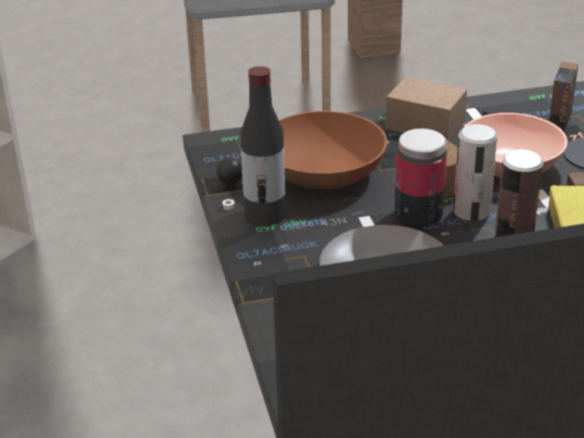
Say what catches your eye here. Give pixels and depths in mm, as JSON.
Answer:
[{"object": "bowl", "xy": [330, 149], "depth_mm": 1693}, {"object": "jar", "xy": [420, 177], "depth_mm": 1468}]

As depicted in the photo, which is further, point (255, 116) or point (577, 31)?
point (577, 31)

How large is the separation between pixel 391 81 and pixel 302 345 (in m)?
2.729

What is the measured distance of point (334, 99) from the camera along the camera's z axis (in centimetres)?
358.0

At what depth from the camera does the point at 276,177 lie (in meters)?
1.492

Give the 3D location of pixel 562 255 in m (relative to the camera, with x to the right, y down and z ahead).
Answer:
(0.268, 0.036, 1.055)

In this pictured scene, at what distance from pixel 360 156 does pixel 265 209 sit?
226 mm

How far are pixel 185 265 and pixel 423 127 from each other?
121.8 cm

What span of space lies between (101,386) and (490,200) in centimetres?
122.1

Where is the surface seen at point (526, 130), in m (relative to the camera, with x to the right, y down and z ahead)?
(0.371, -0.139, 1.684)

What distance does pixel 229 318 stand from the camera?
2616mm

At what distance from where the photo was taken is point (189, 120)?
136.73 inches

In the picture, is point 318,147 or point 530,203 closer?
point 530,203

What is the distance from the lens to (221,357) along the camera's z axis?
2.495 meters

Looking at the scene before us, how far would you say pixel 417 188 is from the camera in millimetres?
1478

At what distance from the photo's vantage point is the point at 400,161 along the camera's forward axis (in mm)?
1476

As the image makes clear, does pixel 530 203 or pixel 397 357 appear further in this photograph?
pixel 530 203

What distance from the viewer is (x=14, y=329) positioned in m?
2.596
